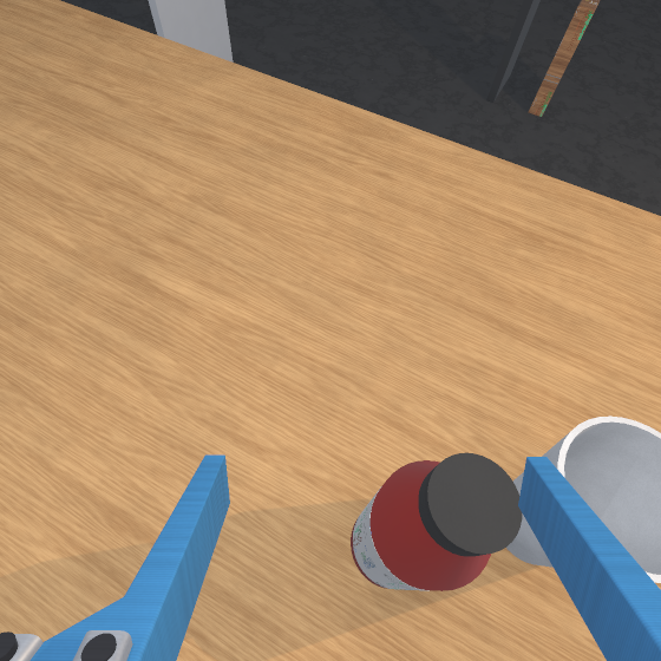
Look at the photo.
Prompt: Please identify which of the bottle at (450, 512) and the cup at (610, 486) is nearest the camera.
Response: The bottle

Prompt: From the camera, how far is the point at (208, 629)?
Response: Around 0.239m

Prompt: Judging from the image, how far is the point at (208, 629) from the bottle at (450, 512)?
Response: Around 0.192m

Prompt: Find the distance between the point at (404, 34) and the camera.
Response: Around 2.348m

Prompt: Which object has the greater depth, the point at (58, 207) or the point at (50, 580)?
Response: The point at (58, 207)

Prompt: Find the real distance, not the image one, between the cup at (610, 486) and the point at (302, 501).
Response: Around 0.185m

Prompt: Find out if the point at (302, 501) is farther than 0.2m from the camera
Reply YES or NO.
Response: YES

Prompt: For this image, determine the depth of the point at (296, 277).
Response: Around 0.376m

